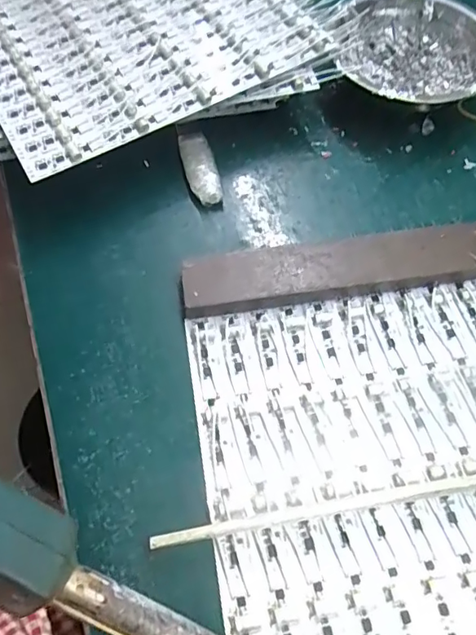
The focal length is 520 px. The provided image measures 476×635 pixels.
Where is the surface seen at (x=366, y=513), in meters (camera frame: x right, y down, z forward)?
(0.063, 0.096, 0.268)

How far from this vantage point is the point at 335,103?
1.276 ft

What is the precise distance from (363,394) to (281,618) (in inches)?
4.46

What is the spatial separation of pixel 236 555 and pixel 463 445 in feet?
0.42

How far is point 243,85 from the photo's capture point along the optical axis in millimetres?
332

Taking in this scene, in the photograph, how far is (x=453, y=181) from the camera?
1.176 ft

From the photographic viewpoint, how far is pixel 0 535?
173 millimetres

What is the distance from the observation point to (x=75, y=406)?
29.2cm

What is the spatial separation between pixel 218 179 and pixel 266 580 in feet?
0.79

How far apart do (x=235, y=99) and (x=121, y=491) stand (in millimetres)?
252

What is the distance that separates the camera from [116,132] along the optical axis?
1.041 feet

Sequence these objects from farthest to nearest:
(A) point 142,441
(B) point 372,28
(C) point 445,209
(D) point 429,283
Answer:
1. (B) point 372,28
2. (C) point 445,209
3. (D) point 429,283
4. (A) point 142,441

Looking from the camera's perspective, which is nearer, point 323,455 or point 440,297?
point 323,455

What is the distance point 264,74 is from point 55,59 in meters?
0.15

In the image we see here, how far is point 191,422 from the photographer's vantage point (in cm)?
28.6

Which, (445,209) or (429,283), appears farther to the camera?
(445,209)

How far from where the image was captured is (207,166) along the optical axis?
351 mm

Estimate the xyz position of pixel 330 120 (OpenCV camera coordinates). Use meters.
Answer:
(0.071, -0.152, 0.385)

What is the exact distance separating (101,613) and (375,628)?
0.13 metres

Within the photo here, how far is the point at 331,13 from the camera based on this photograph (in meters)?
0.36

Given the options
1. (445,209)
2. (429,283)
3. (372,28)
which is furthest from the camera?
(372,28)

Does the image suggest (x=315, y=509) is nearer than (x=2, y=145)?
Yes

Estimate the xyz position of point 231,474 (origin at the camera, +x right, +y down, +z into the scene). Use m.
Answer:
(-0.003, 0.079, 0.275)
